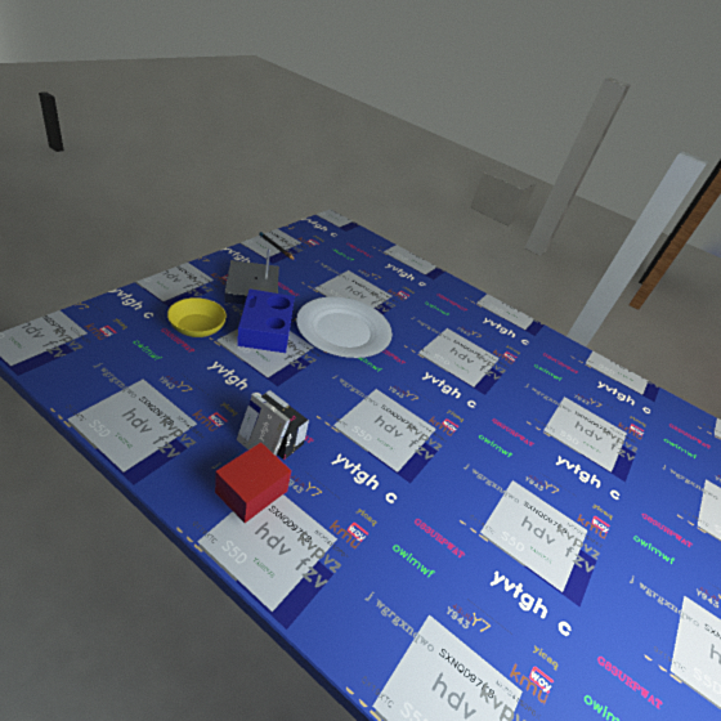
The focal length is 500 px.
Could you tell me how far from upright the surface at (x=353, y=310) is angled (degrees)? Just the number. 75
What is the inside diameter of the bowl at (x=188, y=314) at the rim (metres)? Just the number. 0.09
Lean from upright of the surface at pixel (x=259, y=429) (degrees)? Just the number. 17
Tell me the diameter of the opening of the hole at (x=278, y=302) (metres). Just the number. 0.04
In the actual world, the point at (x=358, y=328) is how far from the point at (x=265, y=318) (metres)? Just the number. 0.18
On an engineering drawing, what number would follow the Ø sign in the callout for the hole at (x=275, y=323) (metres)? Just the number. 0.03
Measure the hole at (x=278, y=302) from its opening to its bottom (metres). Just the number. 0.02
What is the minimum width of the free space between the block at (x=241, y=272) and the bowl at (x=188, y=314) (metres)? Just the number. 0.04
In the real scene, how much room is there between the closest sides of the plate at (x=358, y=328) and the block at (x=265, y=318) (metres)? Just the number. 0.01
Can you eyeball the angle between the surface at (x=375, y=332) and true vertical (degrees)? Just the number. 72
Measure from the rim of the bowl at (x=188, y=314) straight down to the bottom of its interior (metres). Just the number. 0.02
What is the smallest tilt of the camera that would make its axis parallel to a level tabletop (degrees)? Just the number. 40
